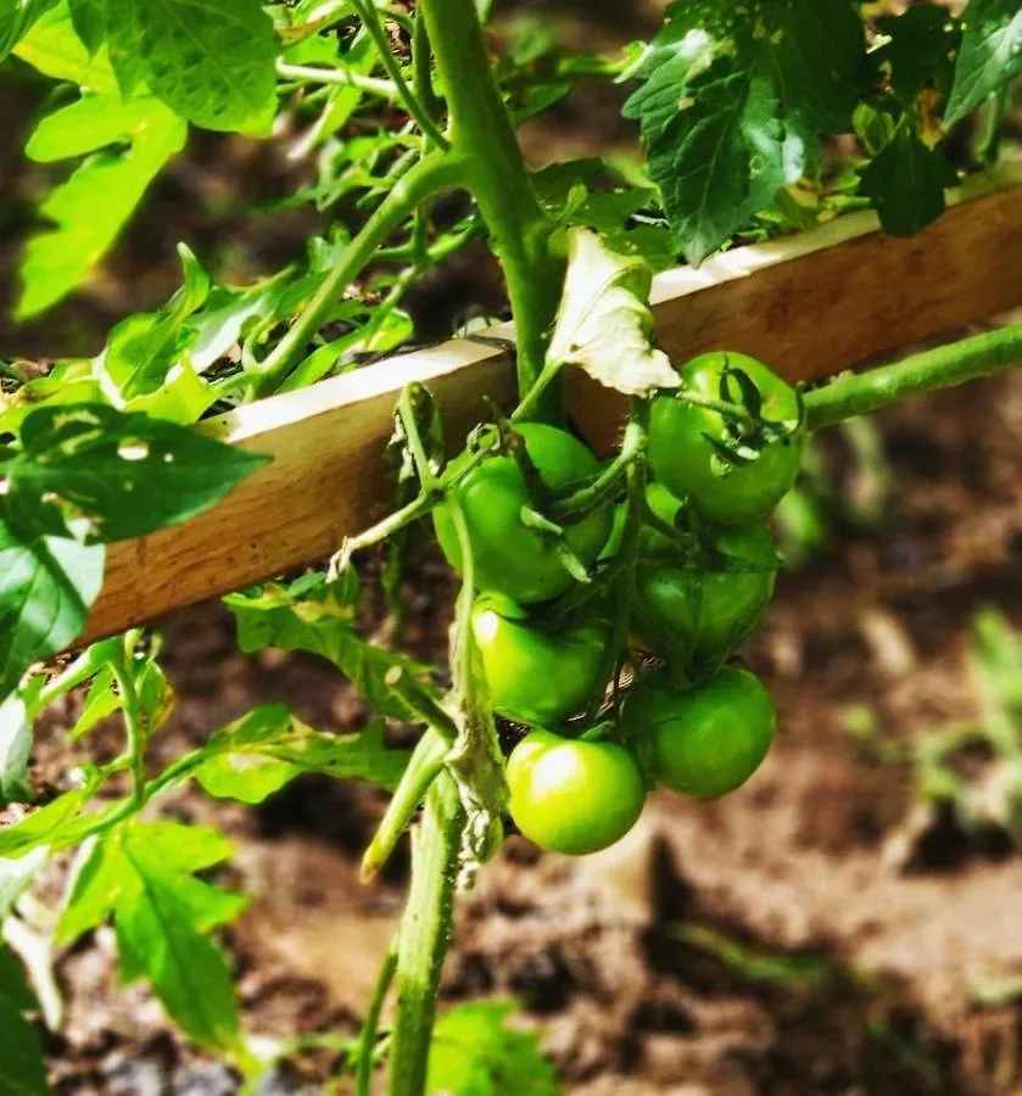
Q1. How long is the cluster of green tomatoes at (635, 602) in reality (cm)? Answer in a sentence.
A1. I make the cluster of green tomatoes at (635, 602) about 15.9 cm.

Q2. How long is the yellowing leaf at (609, 319) in reality (cm)? Answer in a sentence.
A2. I make the yellowing leaf at (609, 319) about 5.3 cm.

Q3. the tomato leaf at (122, 468) vs the green stem at (355, 263), which is further away
Answer in a sentence.
A3. The green stem is deeper.

Q4. From this photo, how wide is the unripe tomato at (697, 585) (cm)? Answer in a sentence.
A4. I'd say 5.8 cm.

Q5. the cluster of green tomatoes at (635, 602), width
[cm] Answer in a sentence.
A5. It's about 9.7 cm across.

